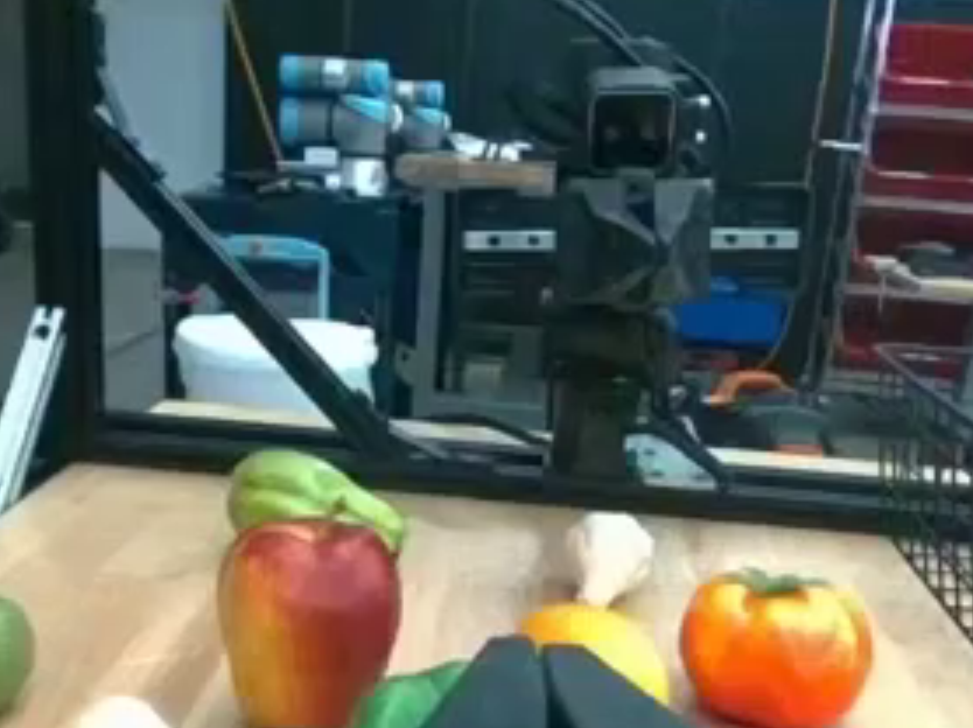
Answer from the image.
Check whether the width of the tomato located at (775,631) is under 3cm. Yes or no? -> No.
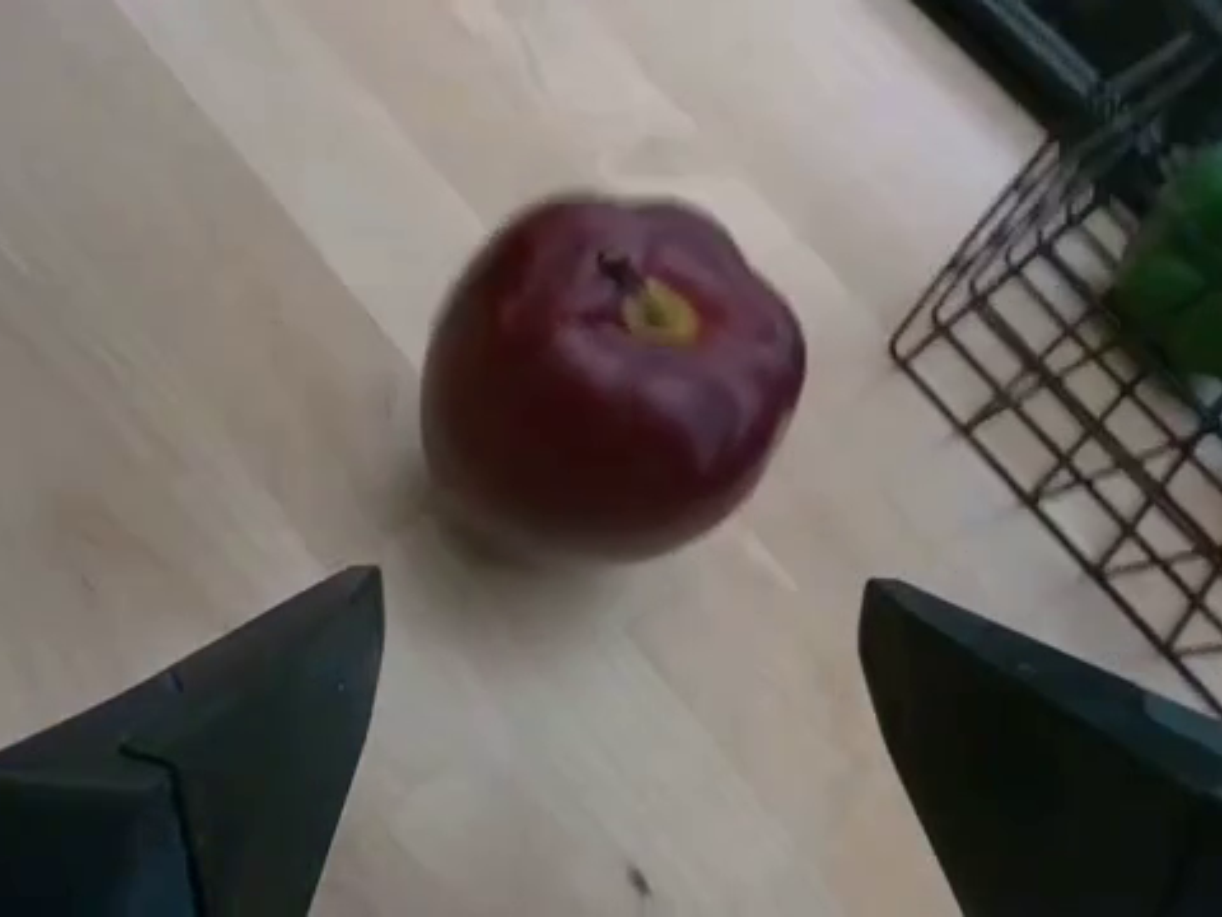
Check whether the width of the dark red apple located at (614,357) is under 3cm. Yes or no? -> No.
